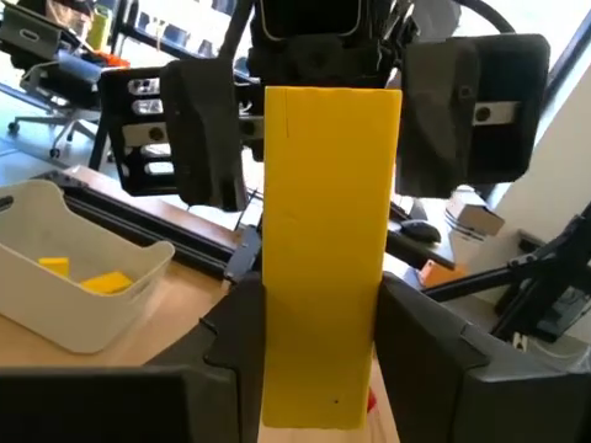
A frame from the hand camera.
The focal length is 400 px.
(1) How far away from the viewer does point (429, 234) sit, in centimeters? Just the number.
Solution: 102.8
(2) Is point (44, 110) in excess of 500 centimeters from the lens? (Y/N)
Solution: N
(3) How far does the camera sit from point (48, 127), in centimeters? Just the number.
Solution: 302.6
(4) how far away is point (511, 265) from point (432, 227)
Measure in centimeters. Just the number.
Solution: 46.7
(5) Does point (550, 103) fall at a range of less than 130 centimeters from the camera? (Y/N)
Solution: N
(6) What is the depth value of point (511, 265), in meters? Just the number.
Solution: 0.580
